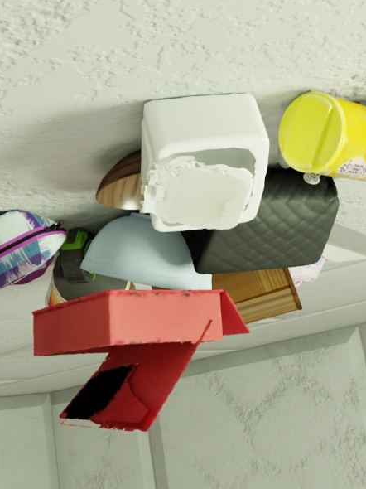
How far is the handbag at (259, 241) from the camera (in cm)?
82.0
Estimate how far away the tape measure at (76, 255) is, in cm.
90.9
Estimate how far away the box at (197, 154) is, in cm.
60.4
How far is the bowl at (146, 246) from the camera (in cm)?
87.0
